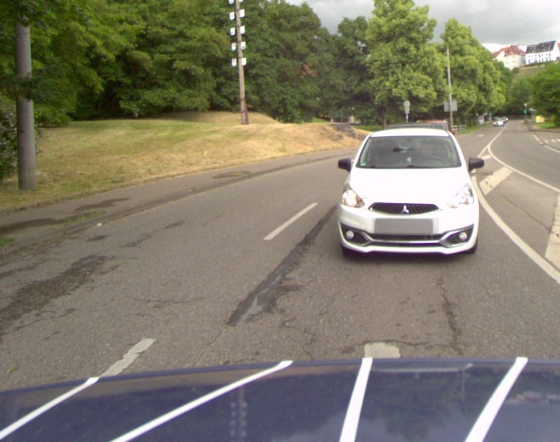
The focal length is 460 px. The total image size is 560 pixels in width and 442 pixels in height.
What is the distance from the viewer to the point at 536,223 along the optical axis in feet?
22.4

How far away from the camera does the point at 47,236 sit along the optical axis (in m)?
8.12

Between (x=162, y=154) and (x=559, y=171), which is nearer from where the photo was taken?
(x=559, y=171)

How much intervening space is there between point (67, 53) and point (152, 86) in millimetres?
16691

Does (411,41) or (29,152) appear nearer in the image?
(29,152)

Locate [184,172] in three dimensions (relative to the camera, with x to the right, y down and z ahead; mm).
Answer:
(-2935, -1632, 15648)

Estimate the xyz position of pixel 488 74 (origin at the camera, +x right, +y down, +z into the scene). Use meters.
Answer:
(30.62, -20.88, 60.07)

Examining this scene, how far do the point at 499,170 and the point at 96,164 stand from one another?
42.7ft

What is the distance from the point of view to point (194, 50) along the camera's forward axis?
43124 mm

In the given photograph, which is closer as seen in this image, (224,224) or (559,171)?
(224,224)

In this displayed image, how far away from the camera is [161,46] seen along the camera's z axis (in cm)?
4041

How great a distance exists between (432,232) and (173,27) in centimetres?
3808

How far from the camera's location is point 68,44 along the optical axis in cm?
2449

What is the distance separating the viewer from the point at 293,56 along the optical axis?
201ft

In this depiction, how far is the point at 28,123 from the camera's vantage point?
36.6 feet

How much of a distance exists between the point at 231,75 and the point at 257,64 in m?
2.91

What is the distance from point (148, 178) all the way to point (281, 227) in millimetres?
7426

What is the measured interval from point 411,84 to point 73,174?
3374 centimetres

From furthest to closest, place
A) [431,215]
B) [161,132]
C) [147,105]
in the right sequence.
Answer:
[147,105]
[161,132]
[431,215]

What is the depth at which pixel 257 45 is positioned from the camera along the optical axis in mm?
46554

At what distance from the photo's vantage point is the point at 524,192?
9.59m

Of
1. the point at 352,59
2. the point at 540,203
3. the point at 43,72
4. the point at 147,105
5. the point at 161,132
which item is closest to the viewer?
the point at 540,203

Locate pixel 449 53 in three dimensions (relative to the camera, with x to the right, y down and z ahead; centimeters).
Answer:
(1942, -1891, 4754)
